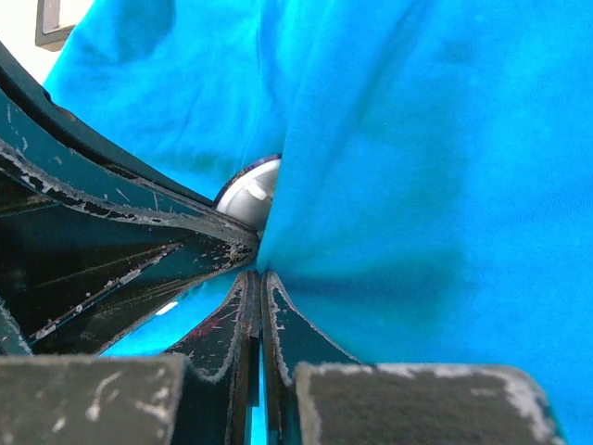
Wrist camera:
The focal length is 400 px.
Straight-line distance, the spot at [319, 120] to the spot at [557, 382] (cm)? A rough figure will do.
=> Approx. 11 cm
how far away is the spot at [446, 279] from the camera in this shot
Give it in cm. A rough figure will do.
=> Approx. 14 cm
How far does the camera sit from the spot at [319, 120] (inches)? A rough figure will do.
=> Approx. 6 in
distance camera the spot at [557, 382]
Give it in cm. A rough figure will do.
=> Approx. 13 cm
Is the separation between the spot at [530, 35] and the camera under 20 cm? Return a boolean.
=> True
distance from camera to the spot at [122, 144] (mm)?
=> Approx. 174 mm
